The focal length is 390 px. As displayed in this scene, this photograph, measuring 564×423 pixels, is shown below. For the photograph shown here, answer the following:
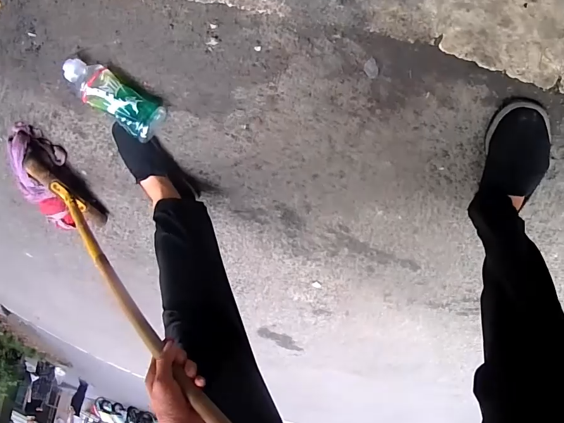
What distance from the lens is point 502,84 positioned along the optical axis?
0.443m

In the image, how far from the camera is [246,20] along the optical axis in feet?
1.696

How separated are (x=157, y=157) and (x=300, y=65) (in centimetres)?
35.5

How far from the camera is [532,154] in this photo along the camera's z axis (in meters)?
0.459

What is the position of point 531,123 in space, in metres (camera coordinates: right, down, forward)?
(0.324, -0.129, 0.434)

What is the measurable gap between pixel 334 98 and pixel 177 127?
0.326 meters

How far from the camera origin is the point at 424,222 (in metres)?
0.717

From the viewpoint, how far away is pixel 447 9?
1.313 feet

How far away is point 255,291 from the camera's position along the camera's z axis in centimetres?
118.2

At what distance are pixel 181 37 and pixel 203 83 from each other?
0.092 meters

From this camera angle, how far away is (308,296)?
110.9 centimetres

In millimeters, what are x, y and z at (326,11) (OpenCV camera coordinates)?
(41, -264, 465)

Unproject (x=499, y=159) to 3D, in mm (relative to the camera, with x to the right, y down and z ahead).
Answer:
(295, -79, 475)

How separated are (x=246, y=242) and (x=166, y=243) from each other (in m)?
0.305

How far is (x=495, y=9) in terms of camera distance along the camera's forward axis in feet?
1.224

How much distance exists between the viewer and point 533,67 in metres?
0.406

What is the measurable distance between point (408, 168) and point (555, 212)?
0.293 meters

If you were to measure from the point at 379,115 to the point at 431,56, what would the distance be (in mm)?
130
